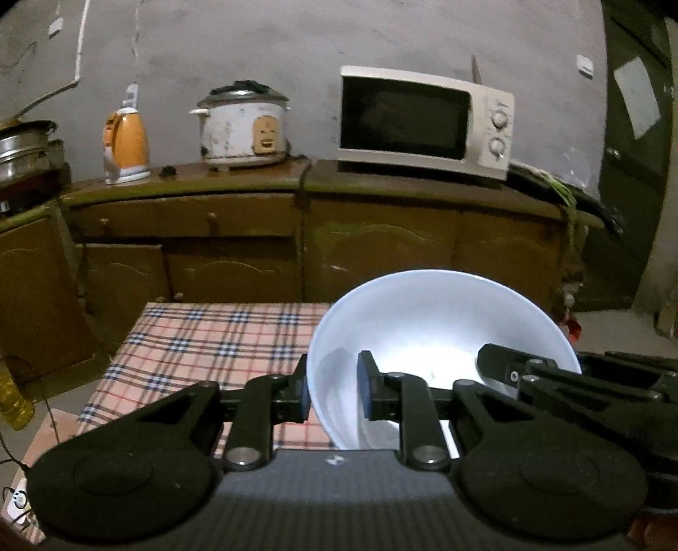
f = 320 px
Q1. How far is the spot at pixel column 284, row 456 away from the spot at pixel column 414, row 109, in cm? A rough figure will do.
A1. 80

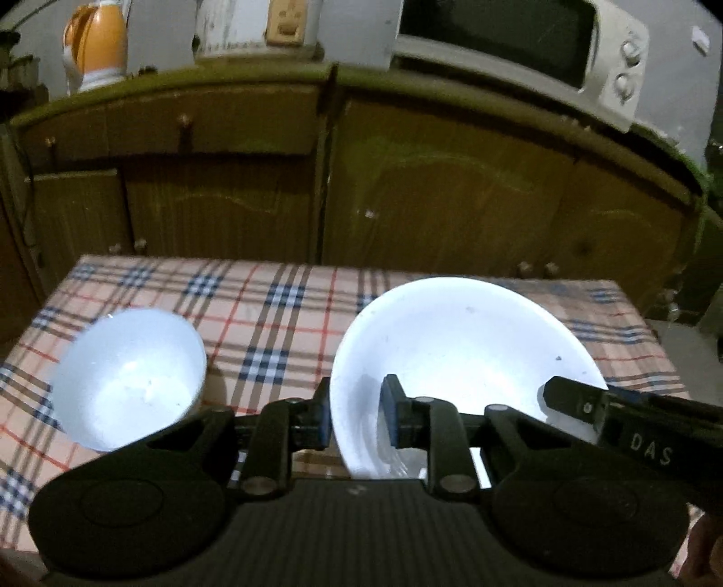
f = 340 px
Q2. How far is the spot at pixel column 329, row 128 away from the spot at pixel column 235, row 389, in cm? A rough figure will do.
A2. 37

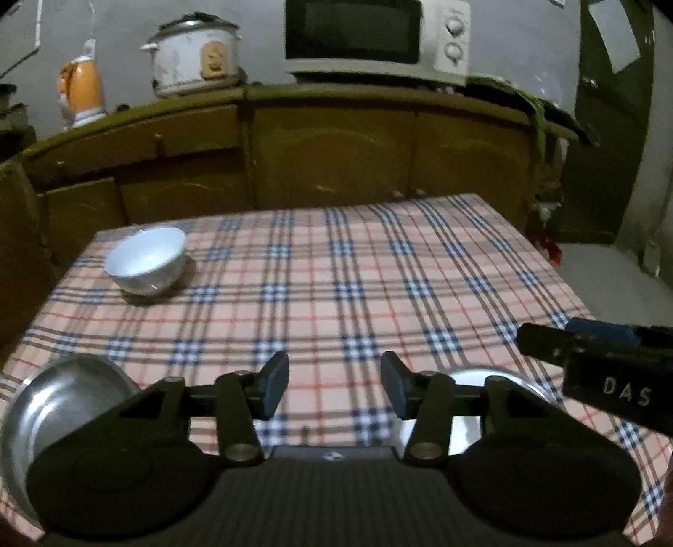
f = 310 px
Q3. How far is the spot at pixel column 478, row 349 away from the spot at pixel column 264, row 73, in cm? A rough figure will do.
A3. 112

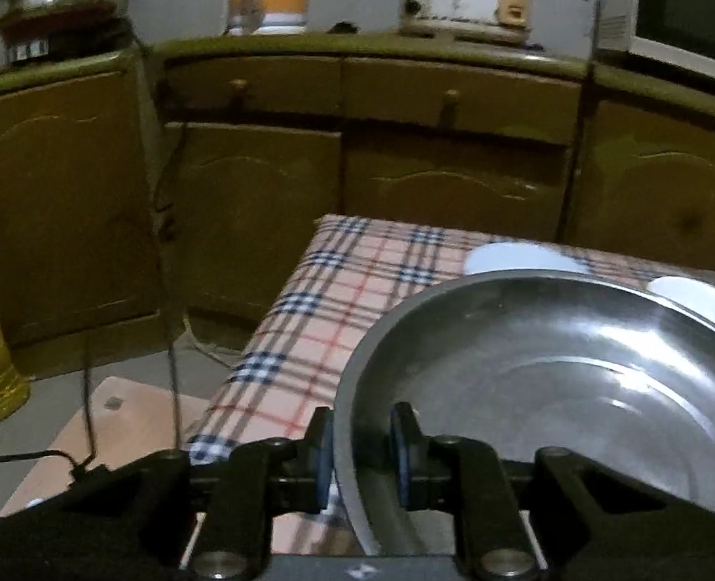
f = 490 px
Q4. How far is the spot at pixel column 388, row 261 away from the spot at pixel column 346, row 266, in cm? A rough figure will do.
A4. 5

